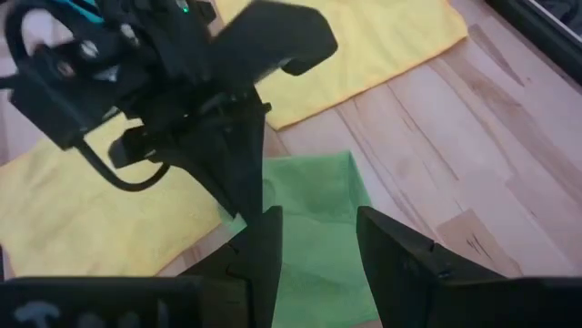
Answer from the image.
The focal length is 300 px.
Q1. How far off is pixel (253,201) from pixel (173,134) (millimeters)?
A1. 65 mm

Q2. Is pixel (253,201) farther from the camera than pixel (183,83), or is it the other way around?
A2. Pixel (253,201)

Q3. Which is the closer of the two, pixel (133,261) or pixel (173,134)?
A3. Pixel (173,134)

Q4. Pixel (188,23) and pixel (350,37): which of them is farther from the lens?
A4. Pixel (350,37)

